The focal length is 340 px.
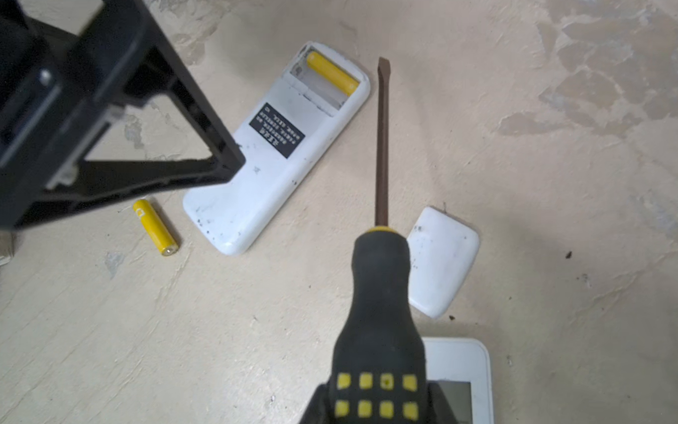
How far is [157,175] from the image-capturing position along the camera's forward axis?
134 mm

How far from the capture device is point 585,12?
0.184 meters

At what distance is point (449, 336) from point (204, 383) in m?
0.145

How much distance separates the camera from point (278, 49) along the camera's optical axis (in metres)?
0.249

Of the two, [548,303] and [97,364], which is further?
[97,364]

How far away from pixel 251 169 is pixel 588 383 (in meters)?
0.206

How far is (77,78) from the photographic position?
88 millimetres

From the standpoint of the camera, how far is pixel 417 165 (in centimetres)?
19.5

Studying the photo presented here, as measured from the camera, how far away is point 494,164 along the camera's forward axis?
181 millimetres

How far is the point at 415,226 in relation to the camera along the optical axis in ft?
0.602

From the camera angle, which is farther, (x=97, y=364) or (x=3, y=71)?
(x=97, y=364)

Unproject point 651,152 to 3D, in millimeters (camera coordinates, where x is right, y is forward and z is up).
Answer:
(162, 156, 29)

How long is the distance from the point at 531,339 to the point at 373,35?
19.7 centimetres

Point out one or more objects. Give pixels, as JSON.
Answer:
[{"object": "black-and-yellow-handled flat screwdriver", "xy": [382, 139]}]

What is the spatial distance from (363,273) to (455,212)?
10.6cm

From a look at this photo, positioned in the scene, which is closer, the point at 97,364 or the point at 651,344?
the point at 651,344

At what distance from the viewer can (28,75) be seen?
87 millimetres

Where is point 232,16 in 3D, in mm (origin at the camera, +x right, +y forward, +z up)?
(-80, 271, 140)
